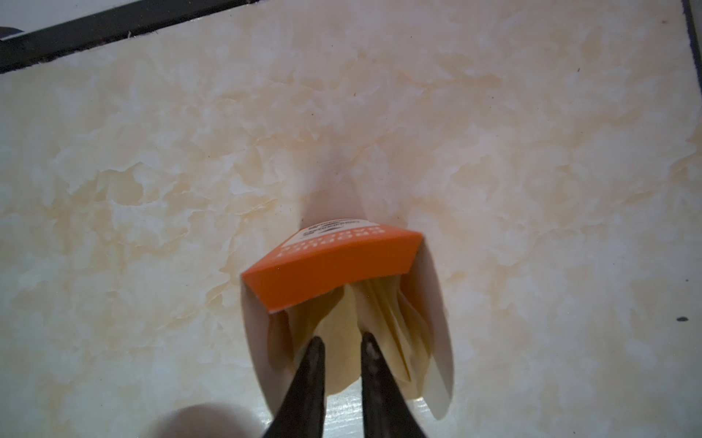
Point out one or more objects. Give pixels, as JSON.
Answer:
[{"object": "coffee filter", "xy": [338, 315]}]

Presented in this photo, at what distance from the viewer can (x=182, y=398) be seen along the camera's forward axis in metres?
0.190

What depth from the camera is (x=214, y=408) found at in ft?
0.620

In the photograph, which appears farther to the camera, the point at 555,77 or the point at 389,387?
the point at 555,77

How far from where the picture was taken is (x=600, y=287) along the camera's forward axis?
0.589 feet

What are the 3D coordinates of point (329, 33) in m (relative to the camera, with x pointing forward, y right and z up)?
(0.183, -0.008, 0.121)

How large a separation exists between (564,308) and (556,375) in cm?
4.7

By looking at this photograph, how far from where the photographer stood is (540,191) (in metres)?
0.179

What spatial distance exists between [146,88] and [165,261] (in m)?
0.125

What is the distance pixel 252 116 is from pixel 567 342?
0.922 feet

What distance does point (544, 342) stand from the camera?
18.1 cm

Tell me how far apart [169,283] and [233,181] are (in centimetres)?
8.9

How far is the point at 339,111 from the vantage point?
0.183 metres

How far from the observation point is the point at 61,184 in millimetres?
190

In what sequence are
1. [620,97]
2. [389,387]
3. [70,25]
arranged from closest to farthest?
1. [389,387]
2. [620,97]
3. [70,25]

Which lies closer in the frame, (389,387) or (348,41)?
(389,387)

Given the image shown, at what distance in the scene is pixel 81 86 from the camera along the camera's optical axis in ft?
0.618

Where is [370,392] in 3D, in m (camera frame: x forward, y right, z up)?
(0.068, 0.008, -0.048)
